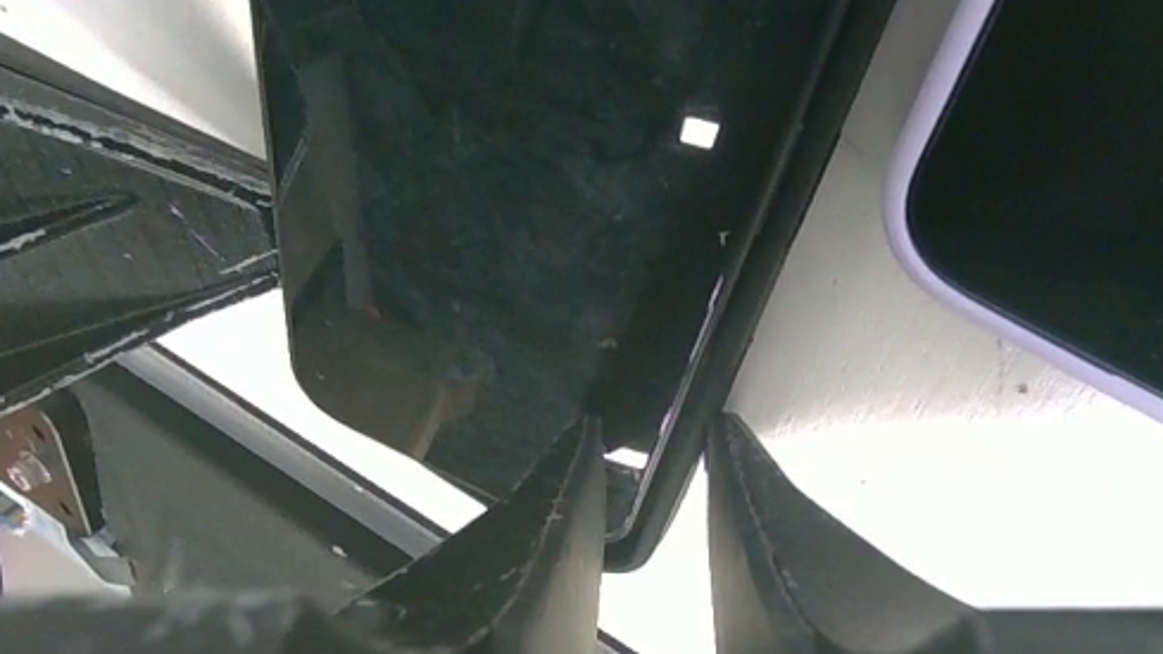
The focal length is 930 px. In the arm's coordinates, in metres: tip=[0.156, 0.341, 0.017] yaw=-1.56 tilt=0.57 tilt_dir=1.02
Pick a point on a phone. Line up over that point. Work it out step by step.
Phone: at (1154, 177)
Spot straight below the gripper: (655, 431)
Gap right in the picture ≈ 0.059 m
Gap up in the picture ≈ 0.059 m
Picture right, in the arm's axes = (cos(yaw), sin(yaw)) = (cos(-1.56), sin(-1.56)) = (0.011, -1.000)
Picture up, in the arm's axes = (-sin(yaw), cos(yaw)) = (1.000, 0.011)
Move = gap right × picture right + gap up × picture up = 0.059 × (0.011, -1.000) + 0.059 × (1.000, 0.011) = (0.060, -0.058) m
Target = tip + move = (0.156, 0.341) + (0.060, -0.058) = (0.216, 0.283) m
Distance to move = √(0.060² + (-0.058)²) = 0.083 m
Lined up already (within 0.02 m)? 0.083 ≥ 0.02, so no
